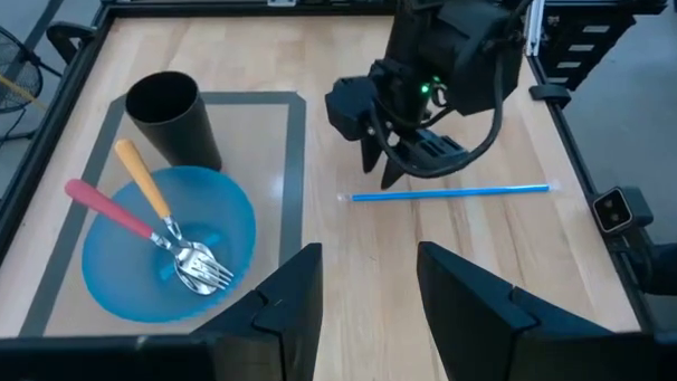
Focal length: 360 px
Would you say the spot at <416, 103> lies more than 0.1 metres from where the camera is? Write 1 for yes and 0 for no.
1

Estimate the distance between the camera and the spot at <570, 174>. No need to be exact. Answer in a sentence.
The distance between the lens and the spot at <570, 174> is 0.49 metres.

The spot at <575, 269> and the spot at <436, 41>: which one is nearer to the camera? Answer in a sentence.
Looking at the spot at <575, 269> and the spot at <436, 41>, the camera sits closer to the spot at <436, 41>.

